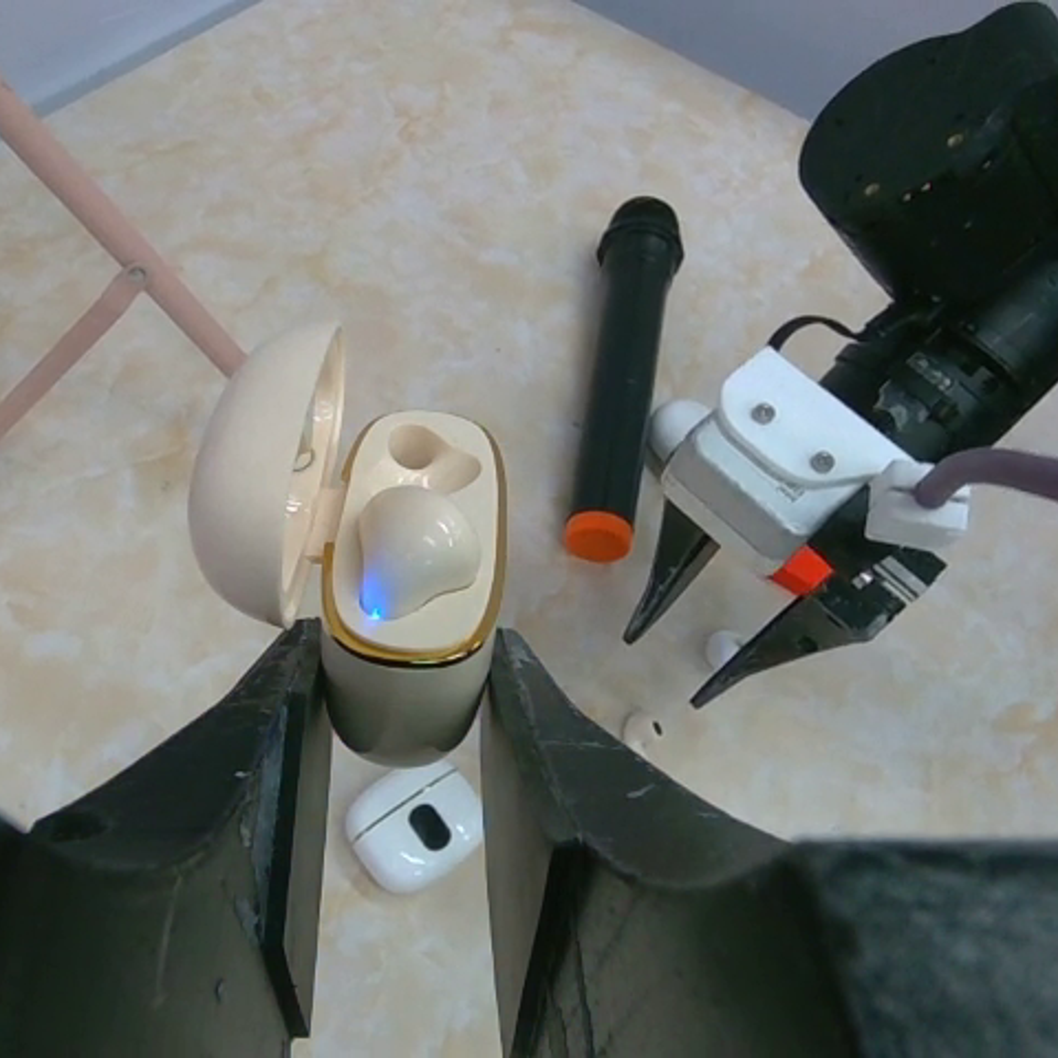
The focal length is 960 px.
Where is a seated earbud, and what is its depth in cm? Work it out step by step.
Location: (422, 549)
Endpoints: (417, 487), (421, 606)
Apparent size = sqrt((421 - 417)^2 + (606 - 487)^2) = 119 px
Physical size: about 1.5 cm
Depth = focal length * physical size / apparent size = 960 * 1.5 / 119 = 12.1 cm
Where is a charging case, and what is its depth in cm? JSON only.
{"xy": [278, 508], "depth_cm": 10.9}
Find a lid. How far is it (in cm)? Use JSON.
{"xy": [272, 435], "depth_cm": 11.3}
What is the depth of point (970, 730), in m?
0.451
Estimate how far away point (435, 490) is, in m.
0.131
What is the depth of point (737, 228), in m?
0.635
